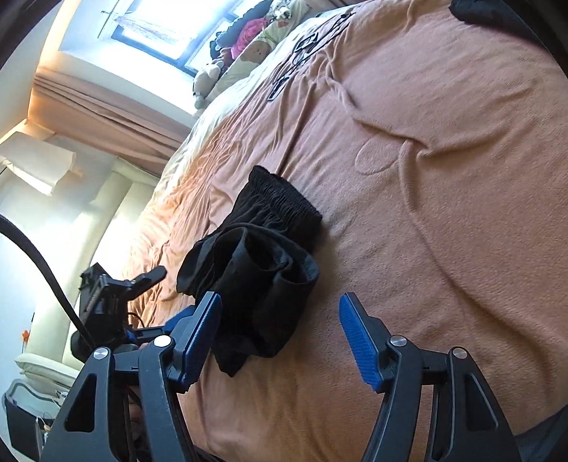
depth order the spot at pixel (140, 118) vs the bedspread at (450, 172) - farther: The spot at pixel (140, 118).
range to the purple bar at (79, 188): Purple bar not visible.
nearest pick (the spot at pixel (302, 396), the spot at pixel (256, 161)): The spot at pixel (302, 396).
